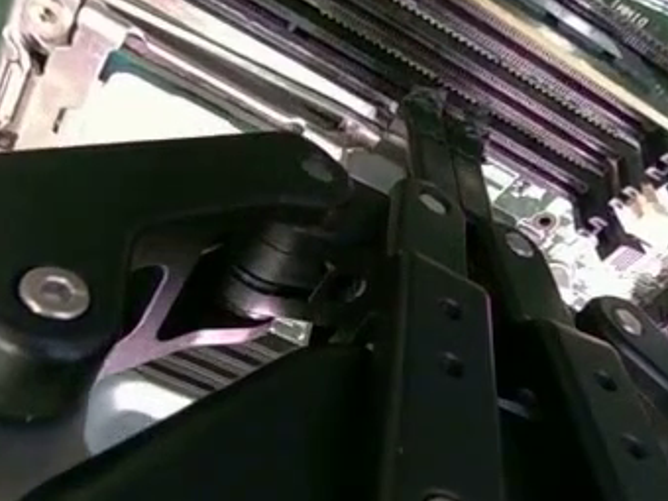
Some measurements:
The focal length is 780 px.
Q1. Say the depth of the spot at pixel [279, 40]. Use a full sentence.
A1. Along the camera's viewing axis, the spot at pixel [279, 40] is 150 mm out.

Q2. In this image, which is closer: the spot at pixel [619, 456] or the spot at pixel [568, 124]? Use a full sentence.
A2. Between the spot at pixel [619, 456] and the spot at pixel [568, 124], the one more in the foreground is the spot at pixel [619, 456].

Q3. Range to the spot at pixel [407, 413]? Use a full sentence.
A3. Looking through the camera, the spot at pixel [407, 413] is about 72 mm away.

Q4. Which has the larger depth value, the spot at pixel [478, 40] or the spot at pixel [612, 486]? Use a full sentence.
A4. Ranking the spot at pixel [478, 40] and the spot at pixel [612, 486] by depth, the farther comes out as the spot at pixel [478, 40].

Q5. Estimate, in the real 3D scene, the distance from the spot at pixel [407, 413] to the spot at pixel [568, 124]. Use a full sentence.
A5. The distance of the spot at pixel [407, 413] from the spot at pixel [568, 124] is about 98 mm.

Q6. Quick one: depth of the spot at pixel [109, 112]? Use a full sentence.
A6. From where the picture was taken, the spot at pixel [109, 112] is about 162 mm away.

